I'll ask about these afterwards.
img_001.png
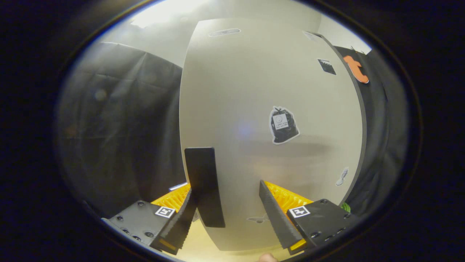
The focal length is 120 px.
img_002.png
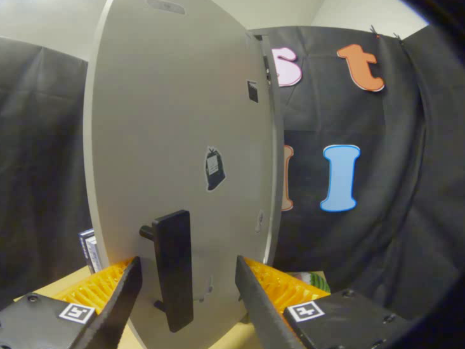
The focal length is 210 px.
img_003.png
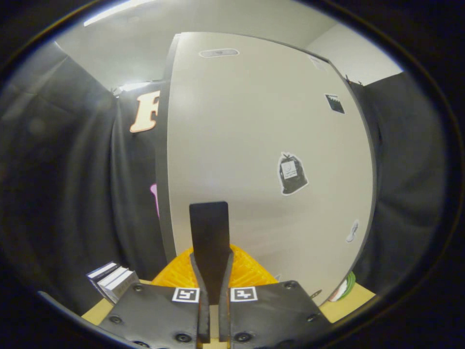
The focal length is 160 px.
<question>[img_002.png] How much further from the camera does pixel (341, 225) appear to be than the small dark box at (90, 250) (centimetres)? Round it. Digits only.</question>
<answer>18</answer>
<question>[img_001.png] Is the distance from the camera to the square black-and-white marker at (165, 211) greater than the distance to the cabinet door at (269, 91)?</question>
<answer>no</answer>
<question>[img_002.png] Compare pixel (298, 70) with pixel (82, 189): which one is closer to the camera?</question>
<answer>pixel (298, 70)</answer>
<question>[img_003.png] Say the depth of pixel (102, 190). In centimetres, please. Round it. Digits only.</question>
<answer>63</answer>
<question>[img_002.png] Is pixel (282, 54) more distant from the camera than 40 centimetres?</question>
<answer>yes</answer>
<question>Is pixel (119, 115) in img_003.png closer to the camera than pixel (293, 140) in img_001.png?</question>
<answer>no</answer>
